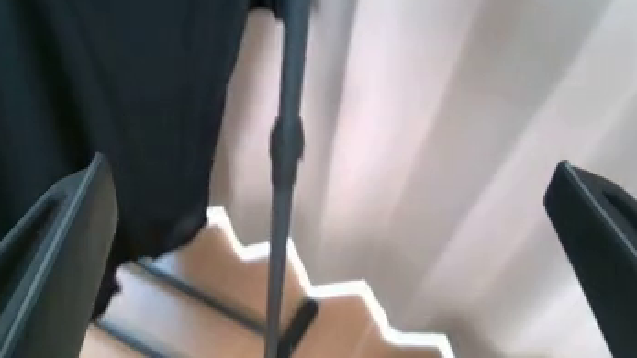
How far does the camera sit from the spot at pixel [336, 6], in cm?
72.4 cm
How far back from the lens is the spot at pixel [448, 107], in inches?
30.9 in
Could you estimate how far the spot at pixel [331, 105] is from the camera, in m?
0.856 m
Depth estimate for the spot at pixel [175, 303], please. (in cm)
127.0 cm
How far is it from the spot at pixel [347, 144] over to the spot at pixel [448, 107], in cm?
18.3 cm
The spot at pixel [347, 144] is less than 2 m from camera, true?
Yes
